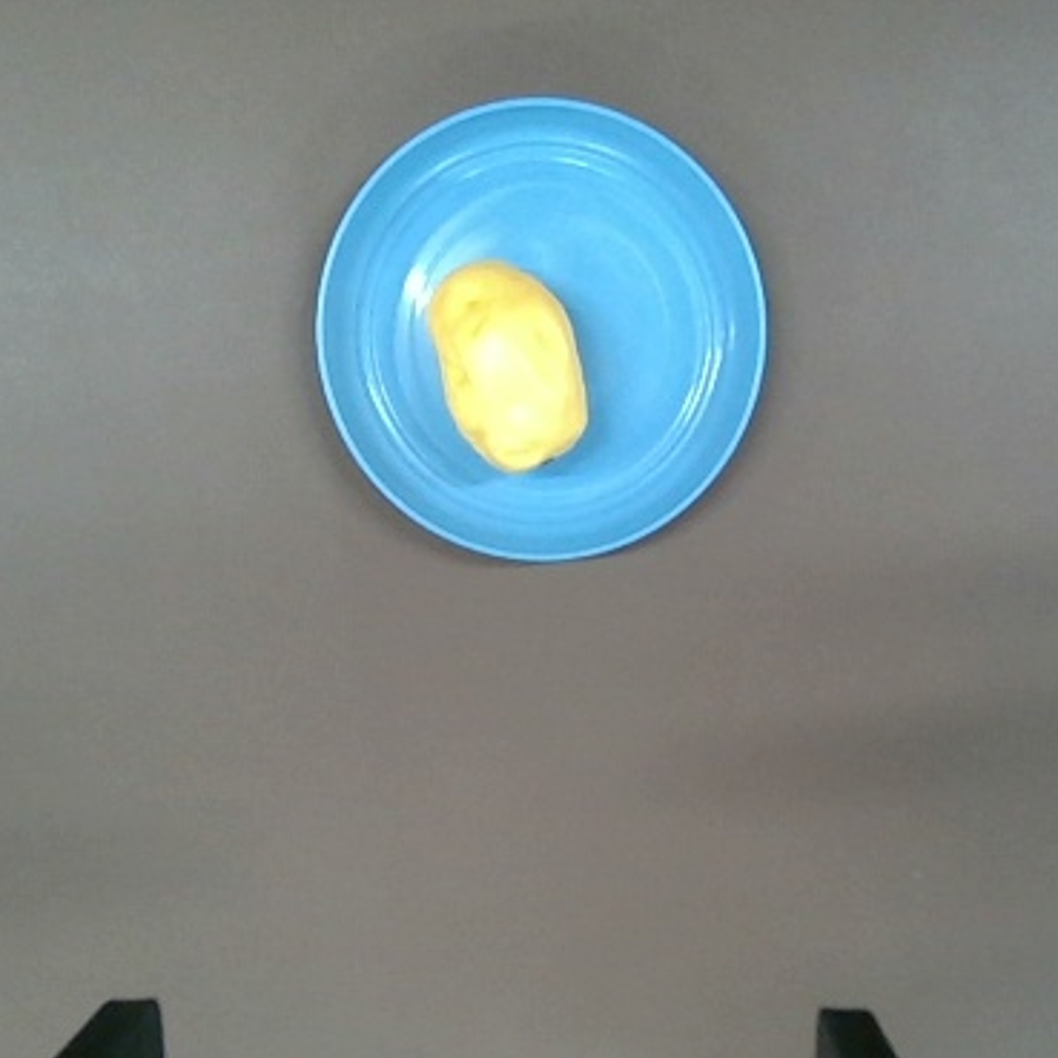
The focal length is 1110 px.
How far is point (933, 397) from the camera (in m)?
0.522
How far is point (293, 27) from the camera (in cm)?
48.4
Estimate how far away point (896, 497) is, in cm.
53.1
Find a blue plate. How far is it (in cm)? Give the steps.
Position in the image: (560, 187)
Endpoints: (381, 490), (701, 169)
Apparent span = sqrt((701 - 381)^2 + (490 - 169)^2) = 453 px
Real span ≈ 20.0 cm
Distance = focal length * real span / apparent span = 1110 * 20.0 / 453 = 49.0 cm
